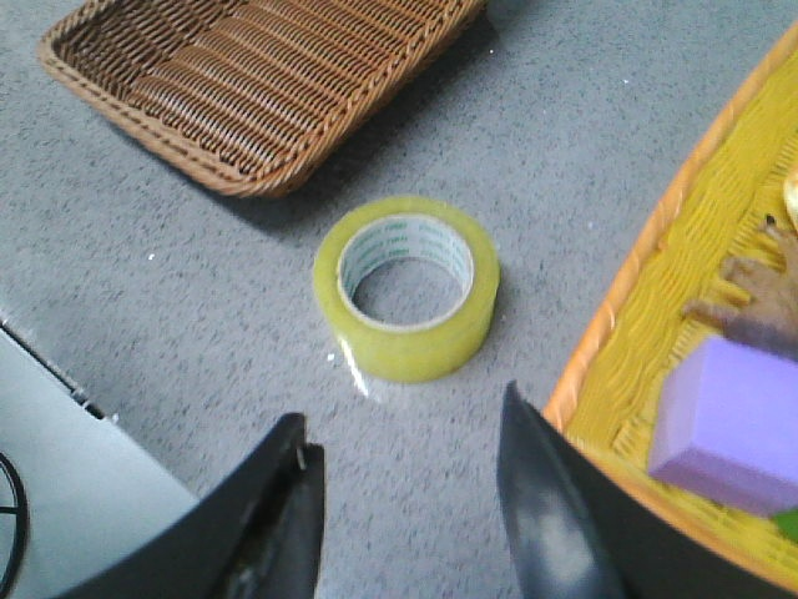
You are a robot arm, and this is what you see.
<question>The purple block located at column 725, row 446 — how far ahead of the fingertips along the approach axis? Give it in cm.</question>
<answer>roughly 13.4 centimetres</answer>
<question>Horizontal alignment with the yellow basket located at column 707, row 217 requires moving which way, left or right?</question>
<answer>right</answer>
<question>How far should the end effector advance along its axis to be level with the tape located at column 389, row 230? Give it in cm.</question>
<answer>roughly 28.4 centimetres</answer>
<question>So if I just push forward from here, do I pass within 2 centimetres of the tape located at column 389, row 230?</question>
<answer>no</answer>
<question>Is the purple block located at column 725, row 446 further left than the gripper is?</question>
<answer>no</answer>
<question>What forward advance puts the fingertips level with the yellow basket located at column 707, row 217? Give it in cm.</question>
<answer>roughly 27.8 centimetres</answer>
